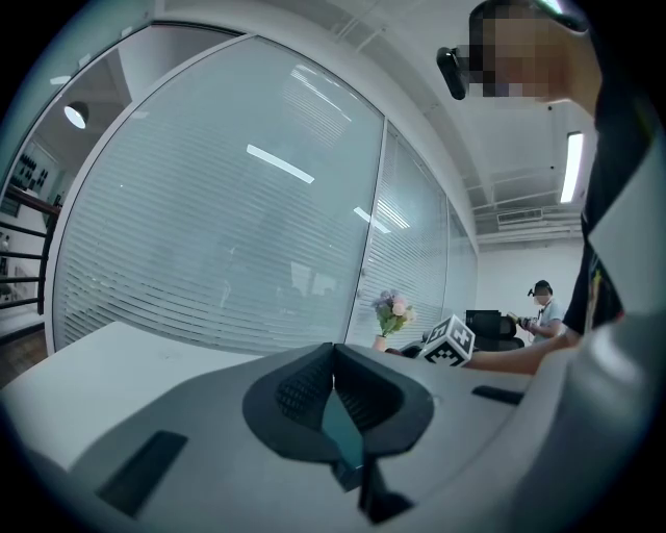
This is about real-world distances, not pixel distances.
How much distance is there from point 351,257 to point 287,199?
338 mm

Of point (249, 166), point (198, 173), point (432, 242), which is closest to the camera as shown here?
point (198, 173)

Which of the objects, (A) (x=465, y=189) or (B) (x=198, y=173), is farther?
(A) (x=465, y=189)

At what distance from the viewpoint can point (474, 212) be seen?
2.462m

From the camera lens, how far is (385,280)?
0.772 m

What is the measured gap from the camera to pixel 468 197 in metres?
2.328

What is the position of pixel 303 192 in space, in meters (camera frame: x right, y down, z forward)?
(-0.109, -0.275, 0.543)

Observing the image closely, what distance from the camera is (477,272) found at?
2442 mm

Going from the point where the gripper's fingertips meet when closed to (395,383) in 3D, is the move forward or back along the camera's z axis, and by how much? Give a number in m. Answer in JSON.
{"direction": "back", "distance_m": 0.049}

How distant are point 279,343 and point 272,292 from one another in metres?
0.178

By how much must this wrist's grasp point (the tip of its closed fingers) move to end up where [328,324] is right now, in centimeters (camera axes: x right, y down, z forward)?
(-2.6, 17.2, 47.7)

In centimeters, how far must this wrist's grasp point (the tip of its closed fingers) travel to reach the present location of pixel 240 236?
45.1

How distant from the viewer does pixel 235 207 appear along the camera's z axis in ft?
1.374

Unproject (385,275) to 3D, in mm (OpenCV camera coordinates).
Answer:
(267, 46, 773)

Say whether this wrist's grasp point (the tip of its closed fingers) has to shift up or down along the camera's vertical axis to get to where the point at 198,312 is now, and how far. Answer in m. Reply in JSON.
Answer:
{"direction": "down", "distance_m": 0.078}

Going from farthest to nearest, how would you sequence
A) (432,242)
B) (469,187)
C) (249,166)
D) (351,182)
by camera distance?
(469,187), (432,242), (351,182), (249,166)

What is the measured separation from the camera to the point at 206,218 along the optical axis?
37.2 cm

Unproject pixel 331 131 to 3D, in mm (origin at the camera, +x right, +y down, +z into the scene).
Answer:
(-7, -648, 618)

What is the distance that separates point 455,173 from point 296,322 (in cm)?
294.3

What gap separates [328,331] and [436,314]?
1090mm

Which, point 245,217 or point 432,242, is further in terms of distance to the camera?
point 432,242

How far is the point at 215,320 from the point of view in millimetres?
381

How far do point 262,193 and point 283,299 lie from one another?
0.359 m

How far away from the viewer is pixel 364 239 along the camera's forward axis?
2.282 ft

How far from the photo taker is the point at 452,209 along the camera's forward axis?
1.557 metres

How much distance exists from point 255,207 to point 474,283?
3.297 m

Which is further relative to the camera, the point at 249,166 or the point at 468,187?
the point at 468,187
